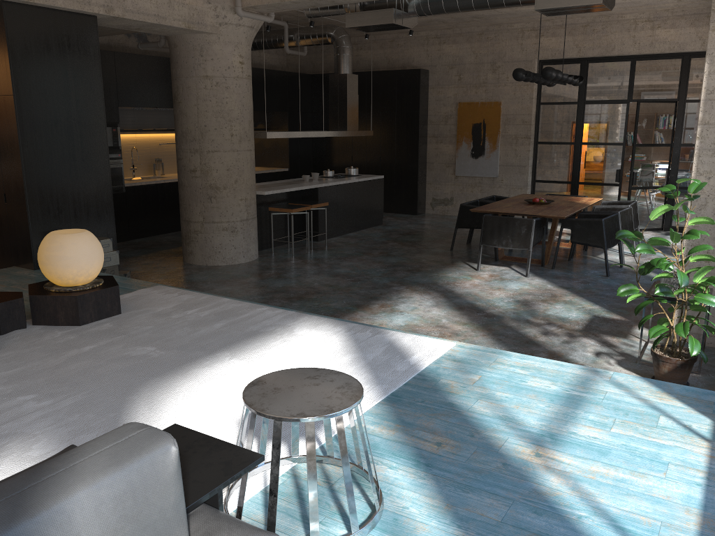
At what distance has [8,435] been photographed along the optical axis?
9.63 ft

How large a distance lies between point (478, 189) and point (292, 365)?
982cm

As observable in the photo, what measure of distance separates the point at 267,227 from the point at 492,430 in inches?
279

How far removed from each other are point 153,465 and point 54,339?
3.19 meters

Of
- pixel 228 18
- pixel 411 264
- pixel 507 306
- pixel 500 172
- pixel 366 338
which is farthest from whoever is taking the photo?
pixel 500 172

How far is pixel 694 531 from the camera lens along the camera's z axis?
2258 millimetres

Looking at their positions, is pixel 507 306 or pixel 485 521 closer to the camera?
pixel 485 521

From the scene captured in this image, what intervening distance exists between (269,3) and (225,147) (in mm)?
1906

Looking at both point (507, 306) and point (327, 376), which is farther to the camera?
point (507, 306)

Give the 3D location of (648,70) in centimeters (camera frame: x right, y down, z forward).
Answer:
(519, -354, 1106)

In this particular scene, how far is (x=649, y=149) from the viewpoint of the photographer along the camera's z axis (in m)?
11.0

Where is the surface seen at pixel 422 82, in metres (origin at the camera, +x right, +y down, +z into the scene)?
(1.35, -3.85, 12.80)

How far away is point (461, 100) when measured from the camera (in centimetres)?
1273

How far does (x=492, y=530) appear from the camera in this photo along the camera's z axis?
2266mm

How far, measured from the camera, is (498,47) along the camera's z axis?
12.1 m

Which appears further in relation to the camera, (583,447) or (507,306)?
(507,306)

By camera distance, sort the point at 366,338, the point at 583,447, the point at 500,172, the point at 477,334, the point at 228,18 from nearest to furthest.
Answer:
1. the point at 583,447
2. the point at 366,338
3. the point at 477,334
4. the point at 228,18
5. the point at 500,172

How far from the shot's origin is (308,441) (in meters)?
2.11

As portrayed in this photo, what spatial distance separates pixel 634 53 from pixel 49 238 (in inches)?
402

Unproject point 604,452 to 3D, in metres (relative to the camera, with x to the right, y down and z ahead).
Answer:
(1.12, 0.84, 2.80)

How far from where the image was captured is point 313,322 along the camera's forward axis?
4.63 metres

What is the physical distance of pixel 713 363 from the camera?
5061 mm

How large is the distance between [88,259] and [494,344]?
3.42 meters
